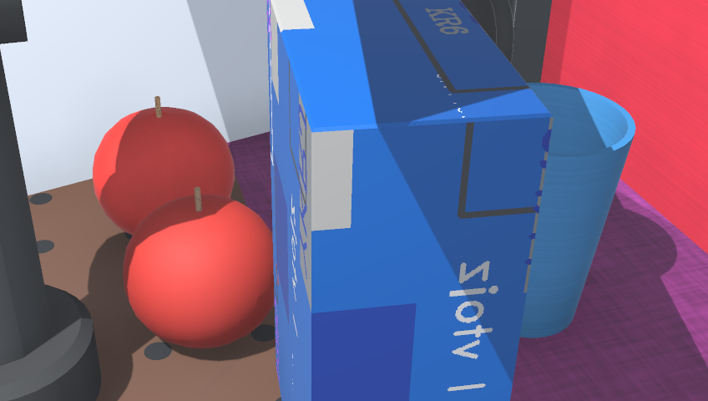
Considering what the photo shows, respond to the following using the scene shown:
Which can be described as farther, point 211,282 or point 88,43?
point 88,43

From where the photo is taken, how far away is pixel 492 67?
0.252 m

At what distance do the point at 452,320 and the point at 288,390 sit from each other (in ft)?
0.335

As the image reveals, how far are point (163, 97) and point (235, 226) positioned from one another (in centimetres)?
16.8

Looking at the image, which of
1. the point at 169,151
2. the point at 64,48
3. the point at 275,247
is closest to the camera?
the point at 275,247

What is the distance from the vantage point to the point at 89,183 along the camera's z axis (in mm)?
515

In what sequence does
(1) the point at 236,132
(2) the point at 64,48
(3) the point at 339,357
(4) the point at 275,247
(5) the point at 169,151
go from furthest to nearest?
1. (1) the point at 236,132
2. (2) the point at 64,48
3. (5) the point at 169,151
4. (4) the point at 275,247
5. (3) the point at 339,357

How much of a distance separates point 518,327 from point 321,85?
8.9 cm

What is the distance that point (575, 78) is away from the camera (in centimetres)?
99.7

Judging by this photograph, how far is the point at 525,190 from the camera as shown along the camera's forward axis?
0.240m

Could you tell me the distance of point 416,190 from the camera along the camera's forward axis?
23.3 centimetres

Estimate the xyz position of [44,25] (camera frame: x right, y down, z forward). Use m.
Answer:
(-0.154, -0.087, 0.465)

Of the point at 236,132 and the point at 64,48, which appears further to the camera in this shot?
the point at 236,132

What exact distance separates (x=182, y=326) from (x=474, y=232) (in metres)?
0.167

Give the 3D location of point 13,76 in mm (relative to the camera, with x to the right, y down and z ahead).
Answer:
(-170, -62, 468)

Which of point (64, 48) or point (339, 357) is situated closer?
point (339, 357)

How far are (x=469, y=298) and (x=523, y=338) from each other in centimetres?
16.8

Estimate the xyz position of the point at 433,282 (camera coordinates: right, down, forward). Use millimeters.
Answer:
(21, 22, 250)

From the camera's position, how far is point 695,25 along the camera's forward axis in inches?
31.66

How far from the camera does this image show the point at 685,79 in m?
0.829

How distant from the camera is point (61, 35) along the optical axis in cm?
47.2

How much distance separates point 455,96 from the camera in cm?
23.6
